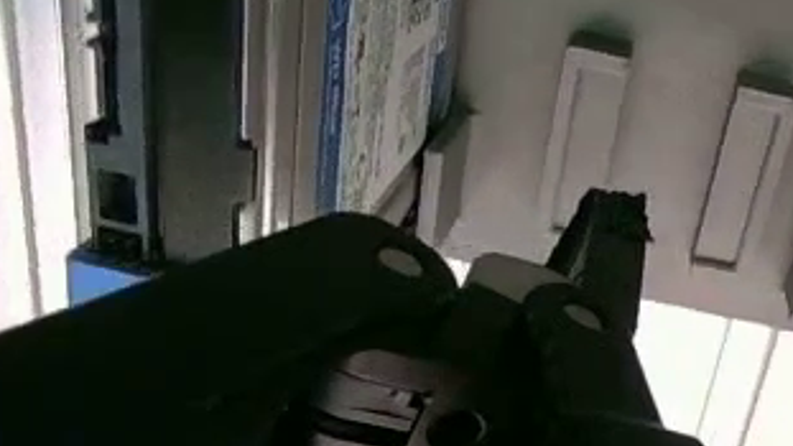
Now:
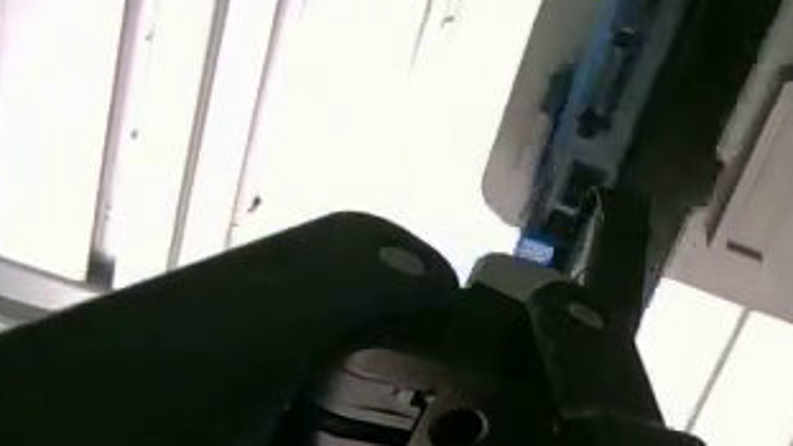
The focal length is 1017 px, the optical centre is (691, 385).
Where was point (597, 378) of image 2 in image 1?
on the gripper
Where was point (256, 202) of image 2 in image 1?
hidden
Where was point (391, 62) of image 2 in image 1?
hidden
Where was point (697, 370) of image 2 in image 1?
hidden
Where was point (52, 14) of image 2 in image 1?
out of view
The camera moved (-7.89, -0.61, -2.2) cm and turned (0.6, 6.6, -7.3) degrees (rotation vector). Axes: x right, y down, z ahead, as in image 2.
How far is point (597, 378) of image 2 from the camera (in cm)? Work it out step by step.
Same point in image 1: it moves with the camera, so can't triangulate
Estimated depth ≈ 10.3 cm
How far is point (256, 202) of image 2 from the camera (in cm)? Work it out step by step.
Same point in image 1: hidden, so can't triangulate
Estimated depth ≈ 32.0 cm
